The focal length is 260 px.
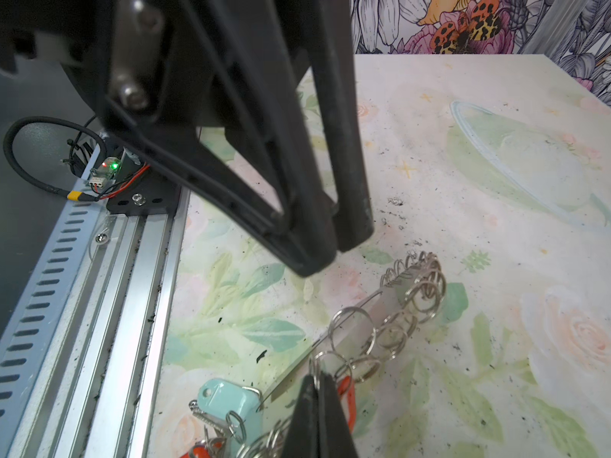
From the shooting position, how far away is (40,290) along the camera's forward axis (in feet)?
0.806

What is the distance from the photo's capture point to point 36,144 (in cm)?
35.4

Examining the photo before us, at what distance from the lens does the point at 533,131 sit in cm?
40.2

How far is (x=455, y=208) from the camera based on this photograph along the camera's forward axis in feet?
1.007

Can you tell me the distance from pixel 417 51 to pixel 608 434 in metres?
0.662

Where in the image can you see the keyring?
(356, 331)

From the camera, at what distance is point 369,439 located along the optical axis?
18.1 cm

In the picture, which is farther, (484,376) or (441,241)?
(441,241)

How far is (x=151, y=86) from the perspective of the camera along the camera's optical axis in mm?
74

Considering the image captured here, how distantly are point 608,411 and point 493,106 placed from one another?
42.4 centimetres

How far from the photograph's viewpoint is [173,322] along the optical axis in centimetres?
23.0

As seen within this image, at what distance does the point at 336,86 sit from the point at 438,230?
0.258m

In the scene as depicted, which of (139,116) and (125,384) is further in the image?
(125,384)

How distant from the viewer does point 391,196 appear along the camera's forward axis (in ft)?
1.036

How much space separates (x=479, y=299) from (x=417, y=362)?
0.093 m

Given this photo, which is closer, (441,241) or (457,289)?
(457,289)

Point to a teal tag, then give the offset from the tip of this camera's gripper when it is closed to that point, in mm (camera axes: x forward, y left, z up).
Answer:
[228, 395], offset (102, 62, -65)

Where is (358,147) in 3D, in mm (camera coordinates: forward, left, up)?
(80, -16, 23)

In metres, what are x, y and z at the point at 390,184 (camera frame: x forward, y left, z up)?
(0.327, -0.109, 0.052)
